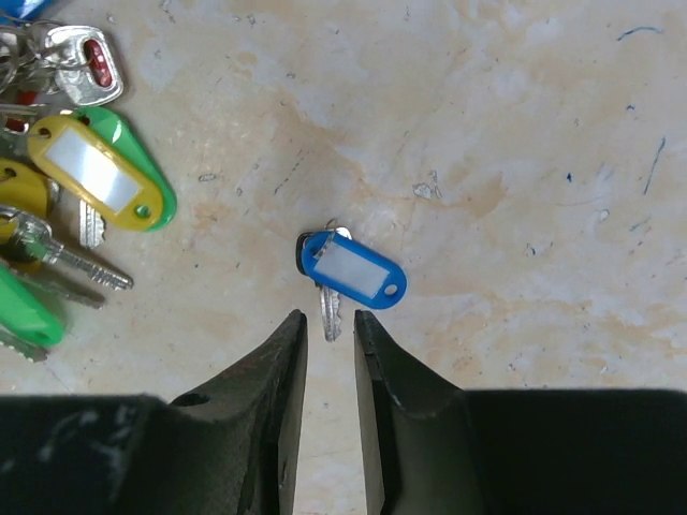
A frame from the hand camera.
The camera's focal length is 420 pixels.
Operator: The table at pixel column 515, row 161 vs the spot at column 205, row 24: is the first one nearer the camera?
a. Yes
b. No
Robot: b.
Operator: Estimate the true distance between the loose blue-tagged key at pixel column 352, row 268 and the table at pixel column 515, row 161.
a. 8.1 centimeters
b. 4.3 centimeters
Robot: a.
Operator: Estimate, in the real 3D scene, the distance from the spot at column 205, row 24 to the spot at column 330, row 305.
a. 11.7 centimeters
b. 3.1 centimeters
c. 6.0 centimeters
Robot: a.
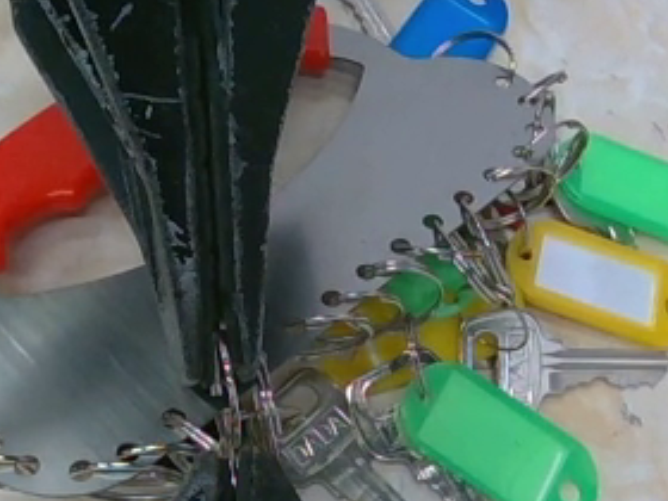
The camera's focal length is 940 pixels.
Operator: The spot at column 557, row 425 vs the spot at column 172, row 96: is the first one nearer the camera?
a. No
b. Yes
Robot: a.
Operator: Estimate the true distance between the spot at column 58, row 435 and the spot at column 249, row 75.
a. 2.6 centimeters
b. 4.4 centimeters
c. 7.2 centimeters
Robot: c.
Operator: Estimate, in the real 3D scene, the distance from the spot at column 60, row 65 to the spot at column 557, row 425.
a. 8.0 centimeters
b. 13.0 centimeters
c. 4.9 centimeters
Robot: b.
